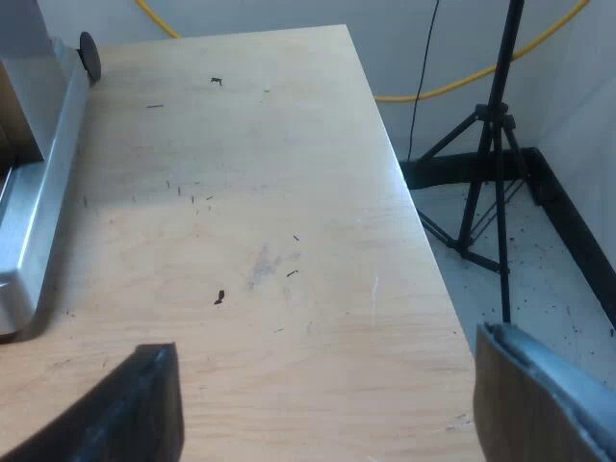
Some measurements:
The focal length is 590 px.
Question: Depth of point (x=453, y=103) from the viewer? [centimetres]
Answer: Estimated at 141.5 centimetres.

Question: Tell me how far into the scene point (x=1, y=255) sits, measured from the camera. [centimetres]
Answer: Maybe 38.2 centimetres.

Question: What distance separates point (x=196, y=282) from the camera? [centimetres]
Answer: About 43.4 centimetres.

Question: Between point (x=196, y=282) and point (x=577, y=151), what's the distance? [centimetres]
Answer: They're about 123.2 centimetres apart.

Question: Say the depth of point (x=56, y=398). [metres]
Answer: Roughly 0.370 metres.

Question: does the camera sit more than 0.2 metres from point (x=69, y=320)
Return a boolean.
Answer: True

